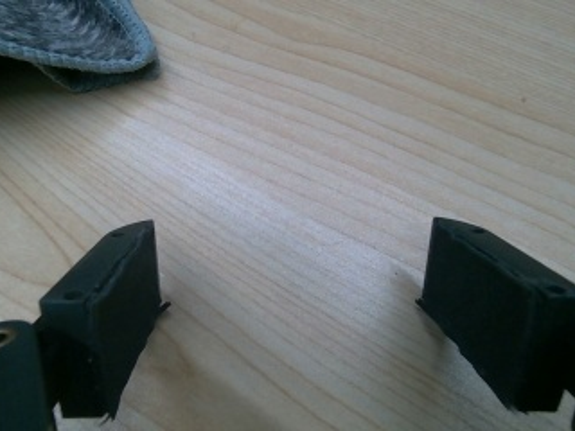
the cloth near (15, 36) depth	13.1cm
measured depth of point (322, 286)	12.4cm
Euclidean distance point (486, 36) to point (527, 275)	14.0cm
distance camera to point (500, 56)	16.8cm
direct distance point (65, 96)–the cloth near (15, 36)	2.7cm
